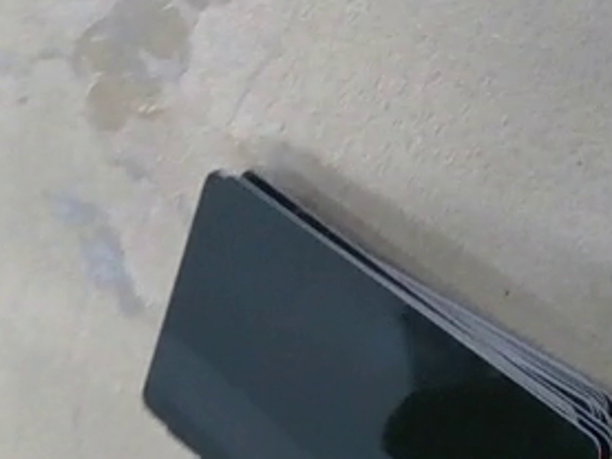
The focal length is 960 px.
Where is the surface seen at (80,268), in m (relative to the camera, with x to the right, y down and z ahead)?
(-0.053, 0.010, 0.236)

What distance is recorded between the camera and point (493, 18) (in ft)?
0.516

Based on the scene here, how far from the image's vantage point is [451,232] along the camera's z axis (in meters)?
0.164

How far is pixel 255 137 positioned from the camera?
7.67 inches

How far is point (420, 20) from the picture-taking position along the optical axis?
167mm

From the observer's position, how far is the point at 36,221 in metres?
0.247

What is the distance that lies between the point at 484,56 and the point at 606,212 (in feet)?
0.110

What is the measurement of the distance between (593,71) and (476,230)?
0.032 meters

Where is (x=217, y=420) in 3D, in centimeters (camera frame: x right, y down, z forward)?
(-1.7, 3.7, 18.8)

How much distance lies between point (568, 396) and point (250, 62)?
0.093 metres

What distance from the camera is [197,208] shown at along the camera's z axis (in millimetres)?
188

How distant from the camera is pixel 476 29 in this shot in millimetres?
160

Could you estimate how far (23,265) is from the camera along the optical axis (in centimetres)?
25.2

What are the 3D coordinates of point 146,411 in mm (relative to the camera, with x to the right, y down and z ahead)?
(-36, 42, 222)

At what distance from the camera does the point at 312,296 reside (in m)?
0.169

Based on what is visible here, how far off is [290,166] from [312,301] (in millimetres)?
32

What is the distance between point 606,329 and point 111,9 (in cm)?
13.3

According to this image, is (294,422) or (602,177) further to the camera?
(294,422)

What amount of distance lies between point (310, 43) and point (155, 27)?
4.4 cm

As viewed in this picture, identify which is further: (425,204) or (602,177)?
(425,204)
